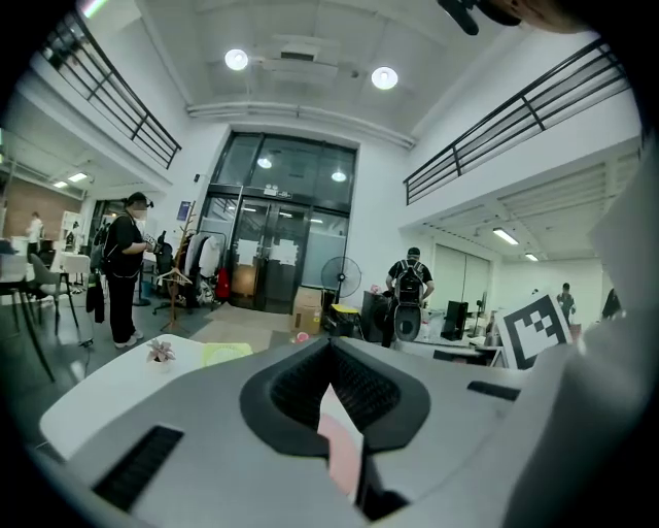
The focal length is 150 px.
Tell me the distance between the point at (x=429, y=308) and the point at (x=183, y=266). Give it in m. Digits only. 6.073
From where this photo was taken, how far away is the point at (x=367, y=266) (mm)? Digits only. 3593
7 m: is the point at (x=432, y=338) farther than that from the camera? no
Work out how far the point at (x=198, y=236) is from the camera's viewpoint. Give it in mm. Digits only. 2659
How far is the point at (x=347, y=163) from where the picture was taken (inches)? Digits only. 157.2
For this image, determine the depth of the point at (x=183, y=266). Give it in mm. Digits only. 2530
